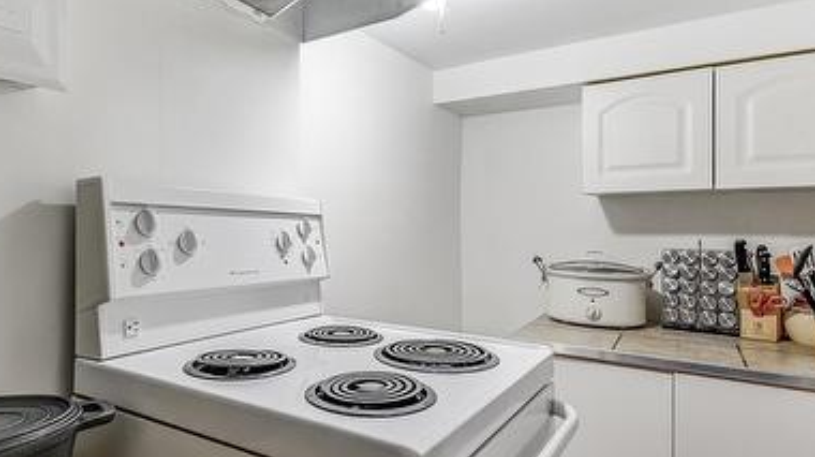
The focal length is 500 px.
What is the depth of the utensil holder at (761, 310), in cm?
169.6
